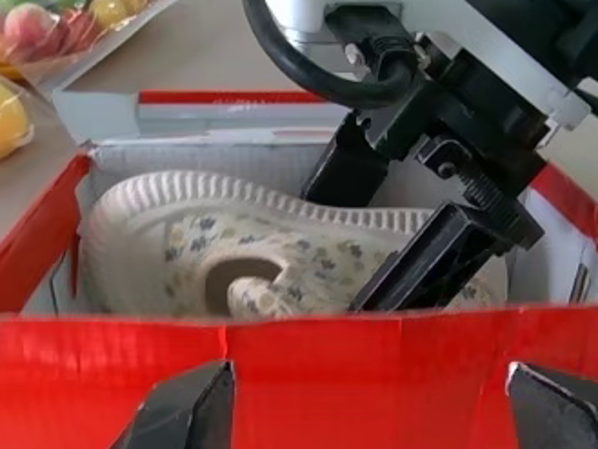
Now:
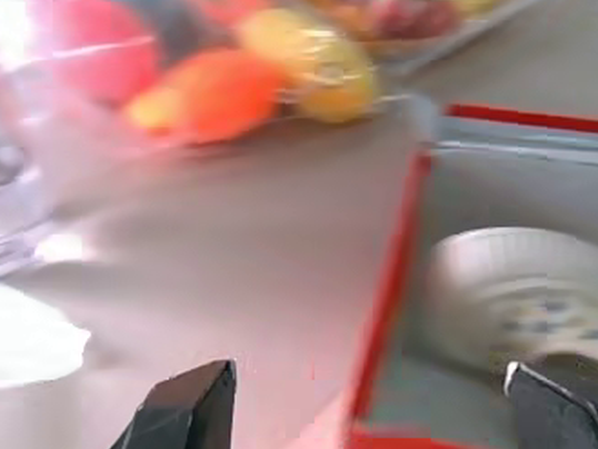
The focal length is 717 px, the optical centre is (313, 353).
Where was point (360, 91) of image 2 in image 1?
[6, 124]
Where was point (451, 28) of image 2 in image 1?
[94, 40]
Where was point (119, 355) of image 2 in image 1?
out of view
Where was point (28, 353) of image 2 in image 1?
out of view
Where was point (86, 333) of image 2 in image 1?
out of view
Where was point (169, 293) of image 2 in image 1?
out of view
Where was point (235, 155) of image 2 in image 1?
out of view
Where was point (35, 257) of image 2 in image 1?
out of view
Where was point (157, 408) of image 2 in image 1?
on the gripper
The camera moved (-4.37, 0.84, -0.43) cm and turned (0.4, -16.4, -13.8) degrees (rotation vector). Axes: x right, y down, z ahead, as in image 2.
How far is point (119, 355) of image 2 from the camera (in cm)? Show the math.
In image 1: out of view, so can't triangulate
Depth by eye ≈ 29.5 cm
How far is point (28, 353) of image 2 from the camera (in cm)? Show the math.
In image 1: out of view, so can't triangulate
Depth by eye ≈ 27.8 cm
